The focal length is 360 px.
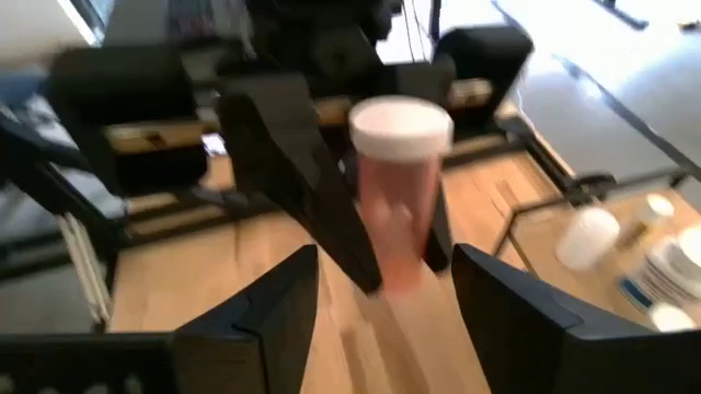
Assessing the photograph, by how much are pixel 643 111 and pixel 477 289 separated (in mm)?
2421

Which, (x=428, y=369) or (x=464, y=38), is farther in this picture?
(x=428, y=369)

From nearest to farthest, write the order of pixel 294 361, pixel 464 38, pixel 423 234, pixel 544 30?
pixel 294 361 < pixel 423 234 < pixel 464 38 < pixel 544 30

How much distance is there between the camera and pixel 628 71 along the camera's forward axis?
2121 mm

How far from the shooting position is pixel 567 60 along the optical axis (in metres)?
2.243

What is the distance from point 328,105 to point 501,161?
22.10 inches

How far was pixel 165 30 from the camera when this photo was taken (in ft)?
2.895

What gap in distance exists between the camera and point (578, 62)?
2215 millimetres

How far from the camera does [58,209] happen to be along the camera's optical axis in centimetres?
46.7

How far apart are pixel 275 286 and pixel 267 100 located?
6.8 cm

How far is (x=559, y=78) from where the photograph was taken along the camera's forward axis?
84.45 inches

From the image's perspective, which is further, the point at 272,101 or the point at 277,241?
the point at 277,241

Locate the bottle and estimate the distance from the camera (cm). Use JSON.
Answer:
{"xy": [400, 208], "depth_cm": 10.3}

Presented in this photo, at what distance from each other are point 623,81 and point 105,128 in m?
2.642

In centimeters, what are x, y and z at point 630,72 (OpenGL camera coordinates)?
(164.6, 75.1, -211.3)

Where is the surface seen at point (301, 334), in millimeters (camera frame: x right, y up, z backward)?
(-13, -32, -84)

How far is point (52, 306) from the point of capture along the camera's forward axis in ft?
1.698

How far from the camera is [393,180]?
0.098m
